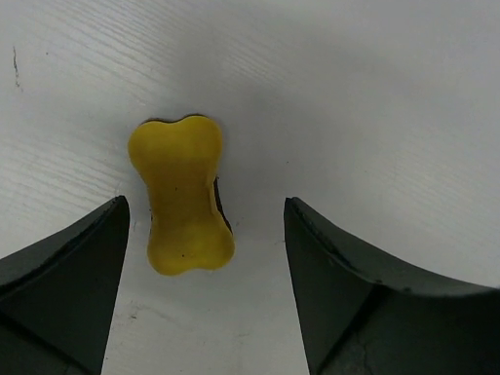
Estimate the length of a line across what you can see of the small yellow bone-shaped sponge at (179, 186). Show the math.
Physical size ~ 6.7 cm
Edge pixels: (172, 122), (190, 270)
Size in the image = sqrt((190 - 172)**2 + (270 - 122)**2) = 149 px
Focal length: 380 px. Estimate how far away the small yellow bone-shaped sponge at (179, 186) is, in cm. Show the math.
Depth = focal length * physical size / size in the image = 380 * 6.7 / 149 = 17.1 cm
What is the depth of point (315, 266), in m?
0.101
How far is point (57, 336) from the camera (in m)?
0.085
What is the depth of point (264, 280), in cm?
20.5
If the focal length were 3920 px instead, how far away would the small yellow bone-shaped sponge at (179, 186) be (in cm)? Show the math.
Depth = focal length * physical size / size in the image = 3920 * 6.7 / 149 = 176.3 cm
